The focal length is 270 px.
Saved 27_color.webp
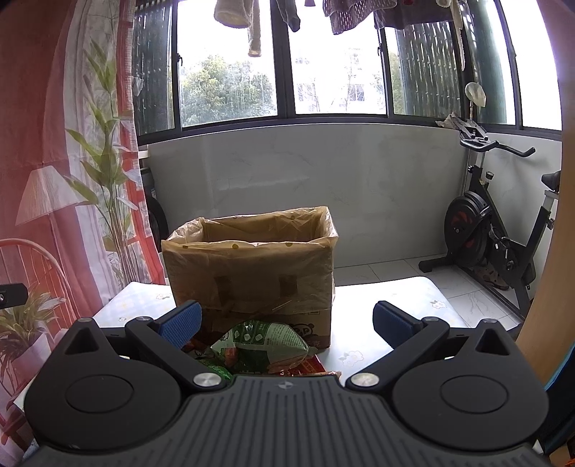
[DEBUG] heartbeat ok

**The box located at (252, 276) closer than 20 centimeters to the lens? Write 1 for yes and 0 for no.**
0

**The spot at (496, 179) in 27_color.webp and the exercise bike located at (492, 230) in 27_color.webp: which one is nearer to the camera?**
The exercise bike located at (492, 230) in 27_color.webp.

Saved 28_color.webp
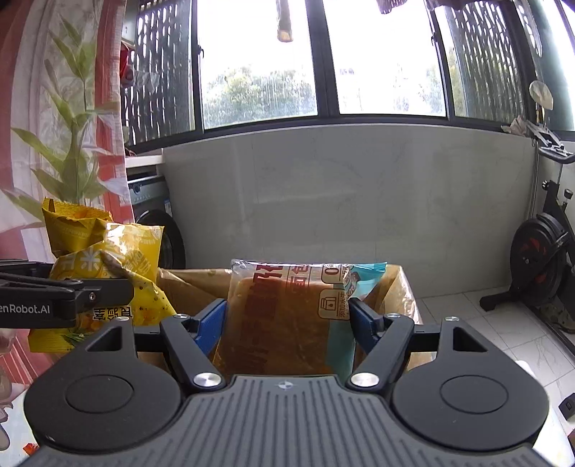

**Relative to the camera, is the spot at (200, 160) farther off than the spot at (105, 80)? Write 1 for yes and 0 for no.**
1

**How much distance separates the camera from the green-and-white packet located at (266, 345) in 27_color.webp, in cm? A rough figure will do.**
37 centimeters.

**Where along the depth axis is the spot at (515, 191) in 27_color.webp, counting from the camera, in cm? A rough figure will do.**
123 centimeters.

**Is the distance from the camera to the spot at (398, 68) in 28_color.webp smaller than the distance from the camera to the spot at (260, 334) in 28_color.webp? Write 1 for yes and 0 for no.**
0

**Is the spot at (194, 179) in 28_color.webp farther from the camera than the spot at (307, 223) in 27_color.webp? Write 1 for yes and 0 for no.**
1

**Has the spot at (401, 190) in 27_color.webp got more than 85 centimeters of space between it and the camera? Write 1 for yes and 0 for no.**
1

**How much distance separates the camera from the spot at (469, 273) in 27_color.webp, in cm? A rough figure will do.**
154 centimeters.

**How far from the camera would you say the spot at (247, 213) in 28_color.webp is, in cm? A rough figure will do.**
139 centimeters.

